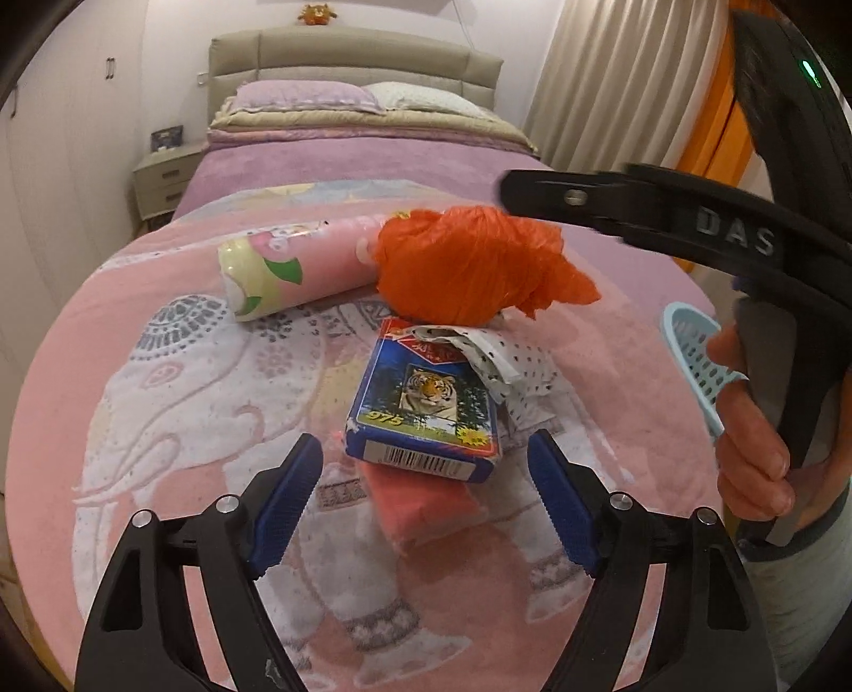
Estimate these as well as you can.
A person facing the same way as the camera: which side of the dotted white wrapper is the pink bottle seen at (x=287, y=272) on for them, right or left? Return JSON.
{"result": "left"}
Seen by the camera, which item is not farther right, the pink packet seen at (x=426, y=506) or the pink bottle seen at (x=287, y=272)? Return JSON.
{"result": "the pink bottle"}
If the photo is cropped starting at the upper edge, would the pink packet seen at (x=426, y=506) be removed before the pink bottle seen at (x=287, y=272)? Return JSON.
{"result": "no"}
